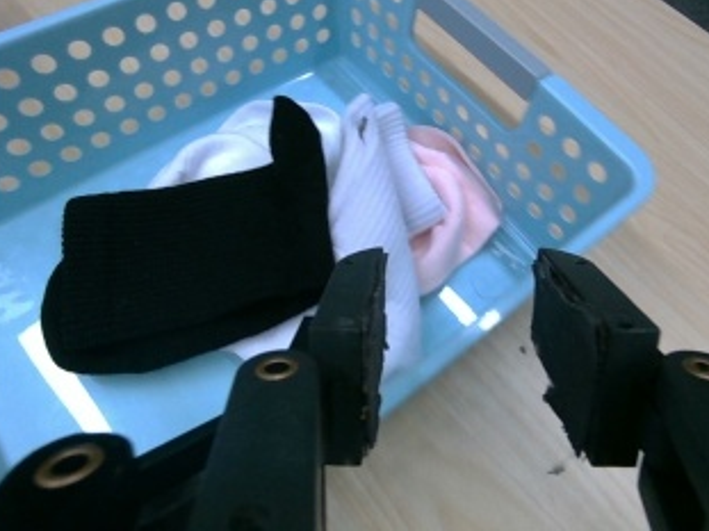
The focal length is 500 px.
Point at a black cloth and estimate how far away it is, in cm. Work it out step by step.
Pixel: (197, 260)
Edge pixels: (42, 326), (327, 186)
Span in the image = sqrt((327 - 42)**2 + (326 - 186)**2) = 318 px
Real span ~ 13.2 cm
Distance = focal length * real span / span in the image = 500 * 13.2 / 318 = 20.8 cm
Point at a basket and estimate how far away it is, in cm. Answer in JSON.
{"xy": [76, 96], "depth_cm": 22.4}
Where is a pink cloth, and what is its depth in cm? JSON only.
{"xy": [452, 240], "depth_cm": 23.7}
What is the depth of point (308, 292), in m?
0.202
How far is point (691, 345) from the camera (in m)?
0.248
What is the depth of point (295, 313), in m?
0.209
